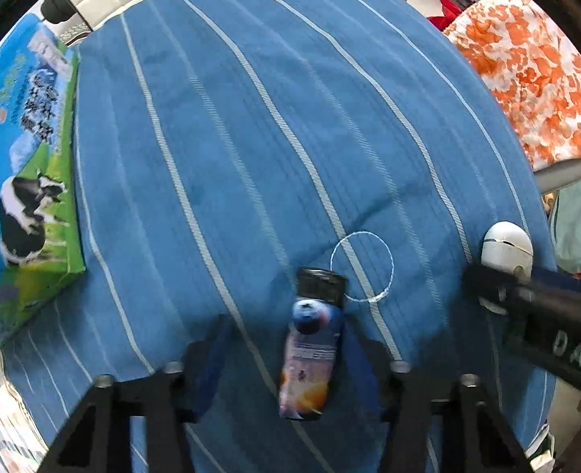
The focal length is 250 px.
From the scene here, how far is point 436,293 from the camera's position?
0.381 ft

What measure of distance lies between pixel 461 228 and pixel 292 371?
121mm

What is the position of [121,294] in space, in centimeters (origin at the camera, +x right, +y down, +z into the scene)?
(-9.9, 3.3, 11.7)

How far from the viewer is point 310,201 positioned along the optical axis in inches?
4.79

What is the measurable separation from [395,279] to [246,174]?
93 millimetres

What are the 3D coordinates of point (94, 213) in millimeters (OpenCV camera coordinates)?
(-126, -17, 122)

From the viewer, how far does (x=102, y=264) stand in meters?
0.12

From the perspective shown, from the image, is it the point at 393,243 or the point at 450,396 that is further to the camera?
the point at 393,243

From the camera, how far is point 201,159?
0.409 feet

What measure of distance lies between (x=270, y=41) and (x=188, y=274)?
162mm

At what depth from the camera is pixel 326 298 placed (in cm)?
10.5

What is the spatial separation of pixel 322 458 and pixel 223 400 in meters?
0.07

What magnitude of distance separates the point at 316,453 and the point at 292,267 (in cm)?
11.8

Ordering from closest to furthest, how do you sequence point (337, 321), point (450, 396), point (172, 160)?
point (450, 396)
point (337, 321)
point (172, 160)

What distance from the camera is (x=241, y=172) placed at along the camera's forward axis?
124 mm

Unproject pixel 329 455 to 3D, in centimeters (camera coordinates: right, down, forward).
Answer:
(2.5, 13.3, 10.6)

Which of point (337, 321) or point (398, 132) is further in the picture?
point (398, 132)

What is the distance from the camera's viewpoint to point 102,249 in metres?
0.12

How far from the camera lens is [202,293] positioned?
11.8 centimetres

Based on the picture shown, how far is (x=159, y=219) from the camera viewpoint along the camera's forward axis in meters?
0.12

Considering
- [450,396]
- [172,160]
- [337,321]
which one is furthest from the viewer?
[172,160]

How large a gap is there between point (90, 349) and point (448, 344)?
230 millimetres
